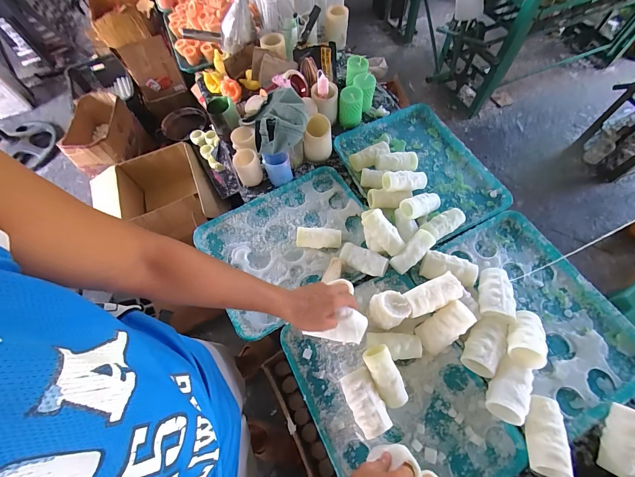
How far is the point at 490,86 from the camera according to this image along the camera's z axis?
168.9cm

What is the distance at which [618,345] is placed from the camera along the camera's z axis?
625mm

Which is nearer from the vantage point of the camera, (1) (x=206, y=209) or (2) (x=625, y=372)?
(2) (x=625, y=372)

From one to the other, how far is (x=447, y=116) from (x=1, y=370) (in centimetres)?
219.2

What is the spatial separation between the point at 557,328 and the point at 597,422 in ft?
0.585

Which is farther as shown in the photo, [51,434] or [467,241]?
[467,241]

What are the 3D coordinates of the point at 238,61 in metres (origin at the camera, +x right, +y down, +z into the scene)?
(-0.263, -0.585, 0.976)

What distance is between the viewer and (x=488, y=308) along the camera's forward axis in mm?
621

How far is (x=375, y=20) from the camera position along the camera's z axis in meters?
2.380

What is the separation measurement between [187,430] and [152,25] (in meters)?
1.814

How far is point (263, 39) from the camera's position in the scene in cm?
100.0

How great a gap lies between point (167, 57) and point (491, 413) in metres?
1.958

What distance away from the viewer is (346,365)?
2.094 feet

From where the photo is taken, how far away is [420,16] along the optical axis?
217.0 centimetres

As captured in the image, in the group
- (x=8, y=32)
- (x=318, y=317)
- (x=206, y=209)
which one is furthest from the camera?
(x=8, y=32)

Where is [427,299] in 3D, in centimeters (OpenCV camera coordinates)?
(22.6, 12.4, 60.3)

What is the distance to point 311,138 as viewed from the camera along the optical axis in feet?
2.645

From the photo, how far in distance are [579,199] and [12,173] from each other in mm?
2160

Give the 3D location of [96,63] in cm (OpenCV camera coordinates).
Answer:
(-126.3, -99.8, 168.5)

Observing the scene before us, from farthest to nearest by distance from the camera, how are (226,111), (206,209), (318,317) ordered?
(206,209)
(226,111)
(318,317)

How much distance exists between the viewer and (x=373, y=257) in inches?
27.63

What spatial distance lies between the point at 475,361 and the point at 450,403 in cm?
10.2

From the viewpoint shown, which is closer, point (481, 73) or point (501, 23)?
point (501, 23)
